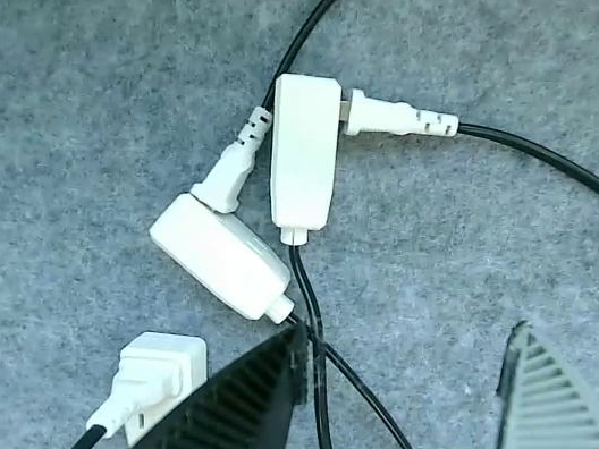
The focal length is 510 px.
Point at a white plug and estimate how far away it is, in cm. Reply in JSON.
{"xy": [161, 367], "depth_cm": 19.3}
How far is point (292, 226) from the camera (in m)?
0.17
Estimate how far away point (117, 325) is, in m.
0.21
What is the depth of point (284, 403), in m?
0.11
